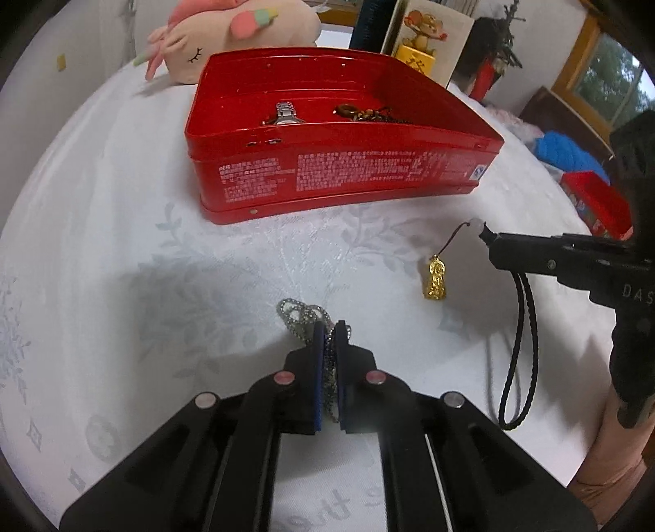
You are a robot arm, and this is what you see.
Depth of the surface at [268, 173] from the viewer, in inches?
5.2
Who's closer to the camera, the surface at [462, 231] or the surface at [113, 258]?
surface at [113, 258]
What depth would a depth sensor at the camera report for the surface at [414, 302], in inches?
5.9
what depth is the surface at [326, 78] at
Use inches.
10.7
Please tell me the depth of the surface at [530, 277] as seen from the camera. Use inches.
7.0
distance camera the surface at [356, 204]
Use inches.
7.2
